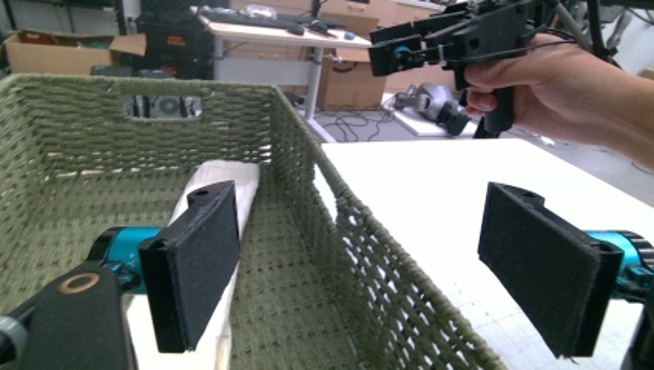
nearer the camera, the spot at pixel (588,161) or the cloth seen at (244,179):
The cloth seen at (244,179).
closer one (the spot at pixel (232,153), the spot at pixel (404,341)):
The spot at pixel (404,341).
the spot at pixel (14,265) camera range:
273 millimetres.
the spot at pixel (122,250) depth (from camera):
74 millimetres.
